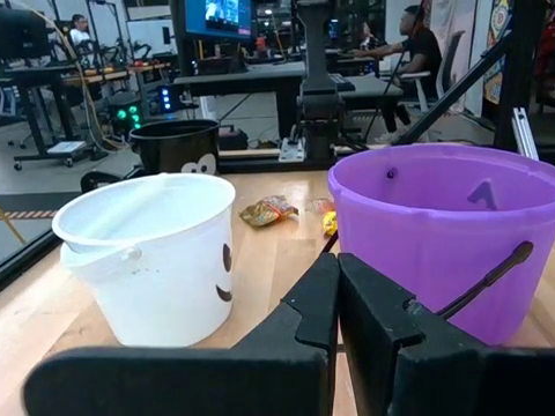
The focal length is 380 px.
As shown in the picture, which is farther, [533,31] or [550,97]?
[550,97]

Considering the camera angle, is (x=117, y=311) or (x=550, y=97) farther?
(x=550, y=97)

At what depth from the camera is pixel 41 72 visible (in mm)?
4096

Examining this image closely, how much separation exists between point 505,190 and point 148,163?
1.649 feet

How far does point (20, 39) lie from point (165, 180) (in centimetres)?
456.5

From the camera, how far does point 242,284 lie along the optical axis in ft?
1.32

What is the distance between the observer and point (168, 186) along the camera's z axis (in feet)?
1.30

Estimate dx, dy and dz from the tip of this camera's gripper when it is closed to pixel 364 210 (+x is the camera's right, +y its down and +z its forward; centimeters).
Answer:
(4.0, -1.8, 13.5)

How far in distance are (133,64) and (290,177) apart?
16.482 feet

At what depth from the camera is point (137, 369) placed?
35 mm

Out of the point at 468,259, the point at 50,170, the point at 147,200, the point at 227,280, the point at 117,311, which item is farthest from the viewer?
the point at 50,170

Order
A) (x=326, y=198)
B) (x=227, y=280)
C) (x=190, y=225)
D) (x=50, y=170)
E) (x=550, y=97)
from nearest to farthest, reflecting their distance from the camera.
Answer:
(x=190, y=225), (x=227, y=280), (x=326, y=198), (x=50, y=170), (x=550, y=97)

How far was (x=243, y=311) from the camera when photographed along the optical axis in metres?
0.36

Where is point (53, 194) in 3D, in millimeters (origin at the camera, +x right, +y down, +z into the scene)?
(-1944, -115, 3388)

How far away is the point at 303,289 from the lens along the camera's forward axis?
8.0cm

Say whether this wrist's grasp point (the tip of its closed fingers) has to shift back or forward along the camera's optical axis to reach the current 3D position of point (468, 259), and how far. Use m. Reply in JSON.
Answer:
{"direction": "forward", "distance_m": 0.115}

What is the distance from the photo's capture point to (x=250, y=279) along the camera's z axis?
0.41 meters

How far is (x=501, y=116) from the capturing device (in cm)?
68.9

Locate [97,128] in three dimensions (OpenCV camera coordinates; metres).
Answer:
(-2.165, -0.957, 4.677)

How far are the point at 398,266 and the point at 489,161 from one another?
167mm

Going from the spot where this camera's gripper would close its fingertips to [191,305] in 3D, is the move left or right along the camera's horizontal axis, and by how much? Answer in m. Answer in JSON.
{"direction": "left", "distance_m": 0.088}

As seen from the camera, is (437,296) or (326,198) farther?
(326,198)

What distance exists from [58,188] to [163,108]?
224.3cm

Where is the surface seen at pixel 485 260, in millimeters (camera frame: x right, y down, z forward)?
(129, 33, 223)

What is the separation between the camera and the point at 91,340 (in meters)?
0.34

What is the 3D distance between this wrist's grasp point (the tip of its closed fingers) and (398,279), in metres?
0.16

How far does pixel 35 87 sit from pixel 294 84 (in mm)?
4170
